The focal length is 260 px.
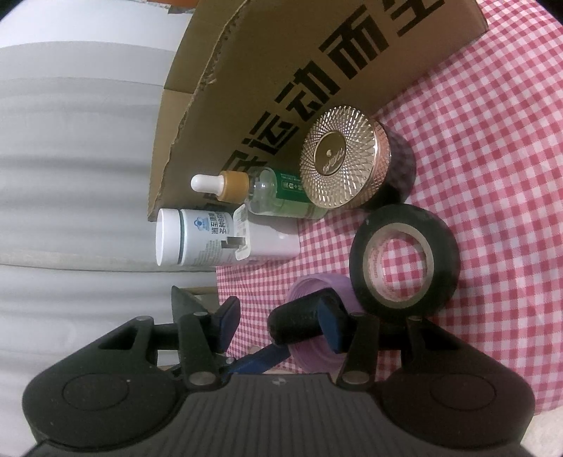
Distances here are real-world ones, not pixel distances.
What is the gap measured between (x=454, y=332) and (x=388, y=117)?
13.3 cm

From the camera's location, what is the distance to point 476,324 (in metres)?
0.10

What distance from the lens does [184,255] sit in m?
0.21

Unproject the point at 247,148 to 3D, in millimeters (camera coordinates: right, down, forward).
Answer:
(-21, -62, 169)

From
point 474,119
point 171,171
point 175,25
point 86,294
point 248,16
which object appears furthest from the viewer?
point 175,25

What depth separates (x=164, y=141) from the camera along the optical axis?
0.942 ft

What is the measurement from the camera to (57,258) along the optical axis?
2.637ft

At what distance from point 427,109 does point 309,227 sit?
0.13 m

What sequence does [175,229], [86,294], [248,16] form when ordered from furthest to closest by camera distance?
[86,294]
[175,229]
[248,16]

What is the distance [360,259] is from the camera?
0.492 feet

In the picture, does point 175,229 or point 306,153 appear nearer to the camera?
point 306,153

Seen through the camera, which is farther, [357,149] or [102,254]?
[102,254]

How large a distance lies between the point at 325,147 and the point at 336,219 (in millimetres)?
66

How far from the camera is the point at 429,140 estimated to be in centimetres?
12.3

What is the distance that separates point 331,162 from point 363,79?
5.4 cm

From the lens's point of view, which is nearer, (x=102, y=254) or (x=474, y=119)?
(x=474, y=119)

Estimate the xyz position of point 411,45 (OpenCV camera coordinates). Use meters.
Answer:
(0.069, -0.102, 0.096)

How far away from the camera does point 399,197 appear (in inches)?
5.40

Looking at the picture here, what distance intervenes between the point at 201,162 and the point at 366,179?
0.370ft

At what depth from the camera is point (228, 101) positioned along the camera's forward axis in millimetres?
123

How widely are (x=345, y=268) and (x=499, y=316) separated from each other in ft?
0.36

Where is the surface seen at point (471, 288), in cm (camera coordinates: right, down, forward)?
(9.5, 2.4, 10.3)

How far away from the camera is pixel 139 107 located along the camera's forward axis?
1.10 m
